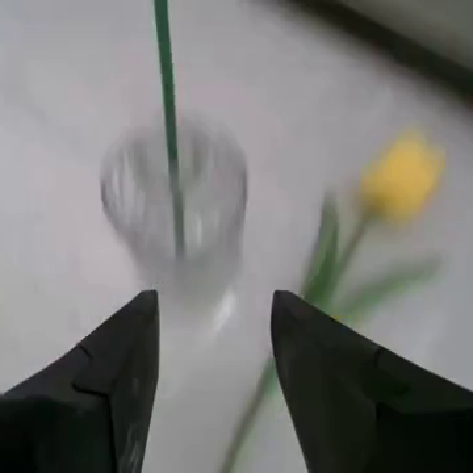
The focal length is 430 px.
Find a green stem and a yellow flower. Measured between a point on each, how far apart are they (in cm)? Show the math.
Green stem: at (267, 382), depth ≈ 22.8 cm
Yellow flower: at (401, 178), depth ≈ 24.1 cm
Offset across the image ≈ 13.7 cm
Depth offset = 24.1 - 22.8 = 1.3 cm
Distance = √(offset across the image² + depth offset²) = √(13.7² + 1.3²) = 13.8 cm
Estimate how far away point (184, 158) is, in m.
0.290
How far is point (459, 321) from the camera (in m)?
0.233
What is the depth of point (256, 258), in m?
0.257
